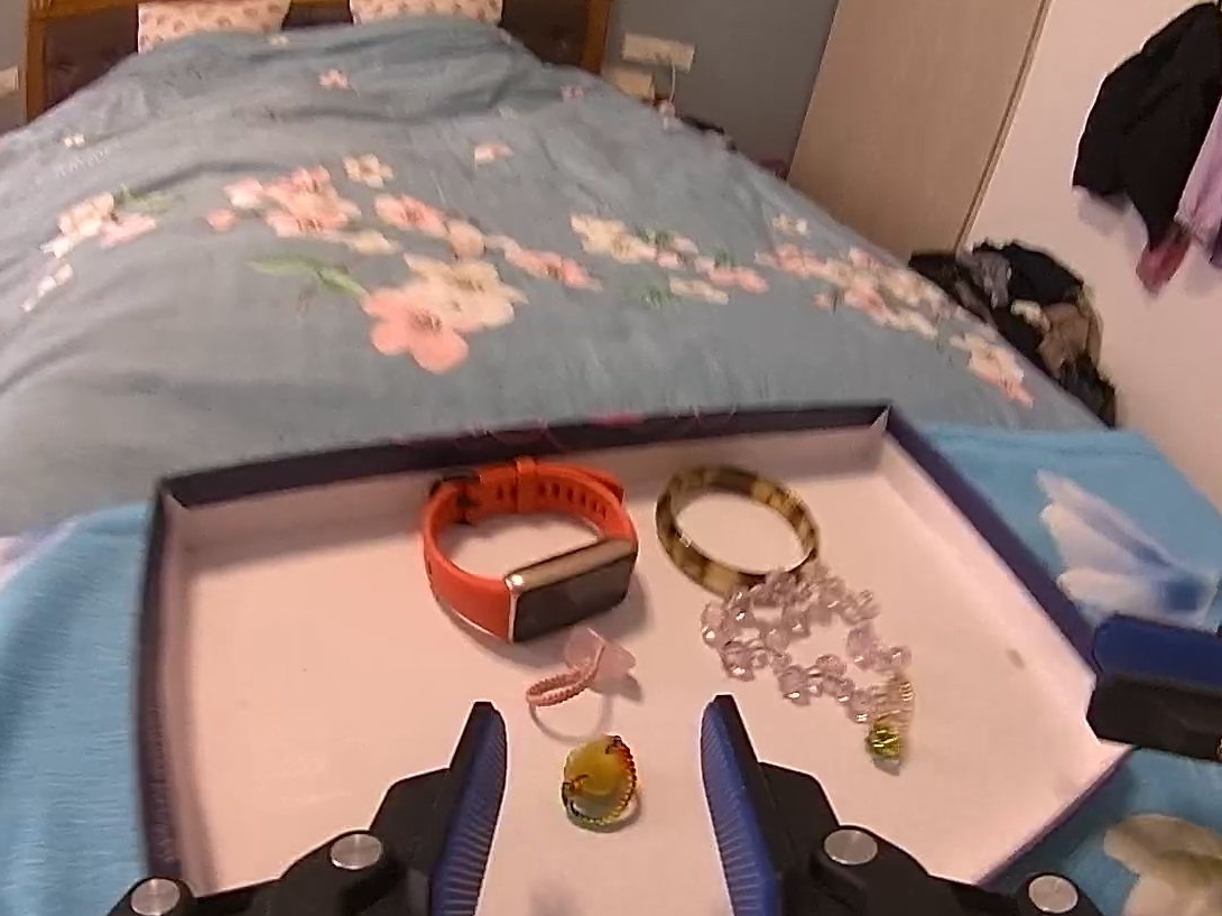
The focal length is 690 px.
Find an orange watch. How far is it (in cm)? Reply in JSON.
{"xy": [553, 592], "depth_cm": 18.8}
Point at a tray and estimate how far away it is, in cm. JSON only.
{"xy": [304, 673], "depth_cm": 17.6}
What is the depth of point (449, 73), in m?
1.28
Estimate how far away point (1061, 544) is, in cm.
29.7
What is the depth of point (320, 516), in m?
0.21
